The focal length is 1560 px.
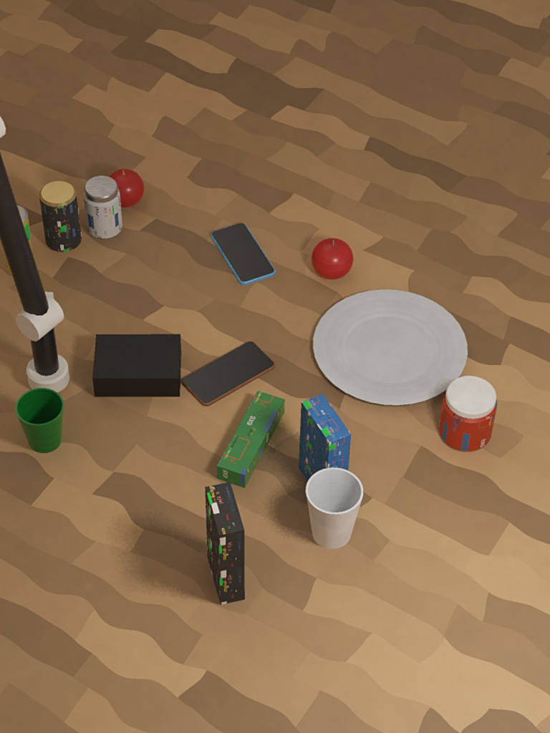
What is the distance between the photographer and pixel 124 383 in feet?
8.532

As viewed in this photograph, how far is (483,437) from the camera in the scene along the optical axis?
2537 millimetres

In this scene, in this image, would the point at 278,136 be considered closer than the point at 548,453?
No

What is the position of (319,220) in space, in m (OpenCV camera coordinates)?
(0.083, -0.272, 2.913)

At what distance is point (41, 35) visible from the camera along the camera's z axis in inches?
128.55

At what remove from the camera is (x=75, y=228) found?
111.00 inches

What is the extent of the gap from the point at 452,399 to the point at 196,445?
0.424 meters

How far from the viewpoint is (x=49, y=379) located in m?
2.606

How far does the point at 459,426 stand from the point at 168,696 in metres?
0.641

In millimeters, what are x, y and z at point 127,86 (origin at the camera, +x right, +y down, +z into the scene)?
(-298, -567, 3161)

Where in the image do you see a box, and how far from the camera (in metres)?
(137,366), 2.608 metres

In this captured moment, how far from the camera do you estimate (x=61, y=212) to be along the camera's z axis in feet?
9.091

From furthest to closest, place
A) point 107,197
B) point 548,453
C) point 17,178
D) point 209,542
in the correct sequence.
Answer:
point 17,178 > point 107,197 > point 548,453 > point 209,542

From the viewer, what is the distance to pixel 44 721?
223.4cm

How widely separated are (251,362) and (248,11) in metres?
0.998

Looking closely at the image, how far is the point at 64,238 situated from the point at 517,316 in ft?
2.700

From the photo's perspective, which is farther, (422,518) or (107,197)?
(107,197)

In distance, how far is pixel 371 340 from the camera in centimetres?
271.4
